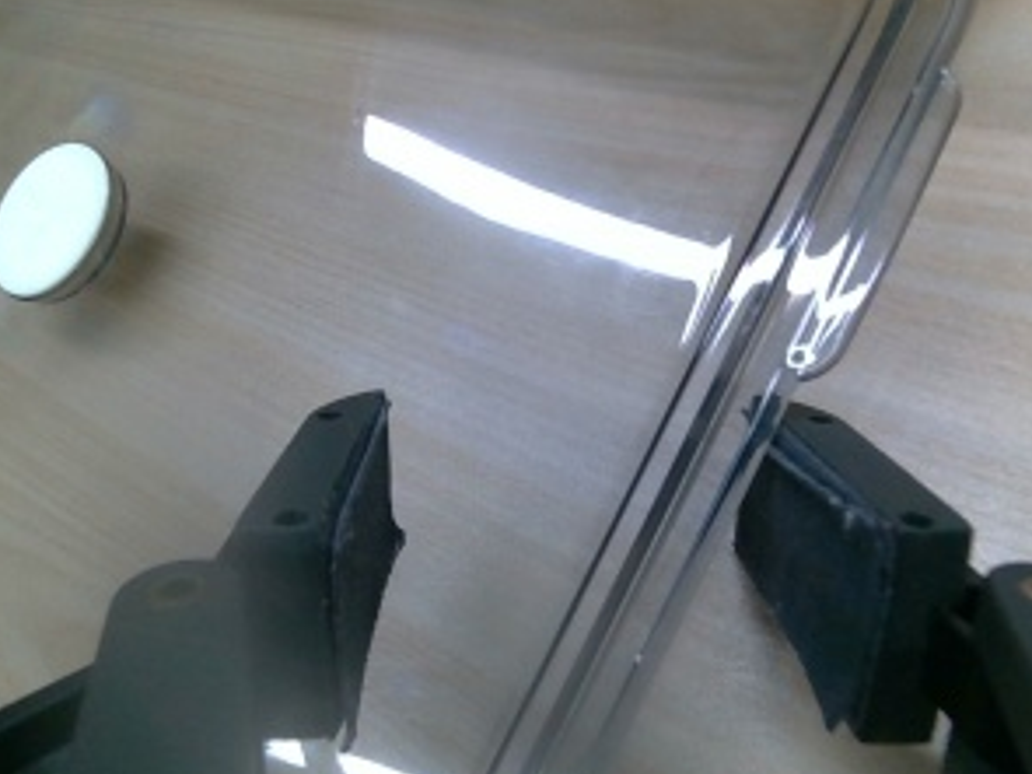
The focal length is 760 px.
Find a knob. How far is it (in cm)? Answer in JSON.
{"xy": [57, 225], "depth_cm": 16.4}
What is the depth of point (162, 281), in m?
0.170
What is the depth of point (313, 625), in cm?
6.9
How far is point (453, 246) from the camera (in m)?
0.148
